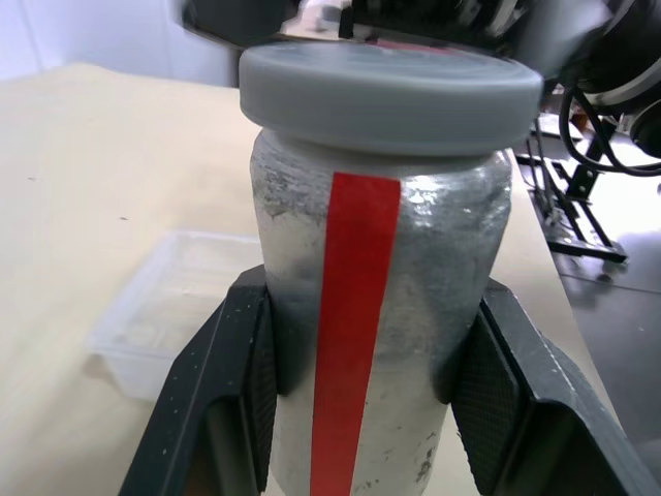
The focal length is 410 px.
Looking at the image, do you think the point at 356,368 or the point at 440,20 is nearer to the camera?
the point at 356,368

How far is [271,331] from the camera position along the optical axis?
3.00 inches

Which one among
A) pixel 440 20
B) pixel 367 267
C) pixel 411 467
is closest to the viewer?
pixel 367 267

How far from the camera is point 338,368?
0.070 m

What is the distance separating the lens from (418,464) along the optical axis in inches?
3.50

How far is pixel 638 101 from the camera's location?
253mm

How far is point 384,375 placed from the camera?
0.230 ft

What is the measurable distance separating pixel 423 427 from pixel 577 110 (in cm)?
30.5

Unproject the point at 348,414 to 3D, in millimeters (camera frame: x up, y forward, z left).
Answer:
(-31, 75, -3)

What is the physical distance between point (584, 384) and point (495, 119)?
42 millimetres

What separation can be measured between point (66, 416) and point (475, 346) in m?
0.192

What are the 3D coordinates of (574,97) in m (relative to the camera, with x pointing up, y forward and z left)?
(0.104, 0.274, -0.166)

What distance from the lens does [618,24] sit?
221 mm

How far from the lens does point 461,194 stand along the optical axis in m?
0.060

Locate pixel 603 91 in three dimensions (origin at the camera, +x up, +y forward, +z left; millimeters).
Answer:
(101, 257, -175)

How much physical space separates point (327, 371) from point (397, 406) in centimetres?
1.5

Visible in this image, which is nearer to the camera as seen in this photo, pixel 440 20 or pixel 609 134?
pixel 440 20

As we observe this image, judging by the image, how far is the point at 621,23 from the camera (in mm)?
220

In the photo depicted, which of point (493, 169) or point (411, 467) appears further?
point (411, 467)

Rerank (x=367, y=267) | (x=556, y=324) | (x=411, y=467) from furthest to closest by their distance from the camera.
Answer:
(x=556, y=324), (x=411, y=467), (x=367, y=267)

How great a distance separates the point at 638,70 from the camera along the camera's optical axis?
238mm

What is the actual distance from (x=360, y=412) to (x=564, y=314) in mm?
270

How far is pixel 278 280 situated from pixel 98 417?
16.6cm
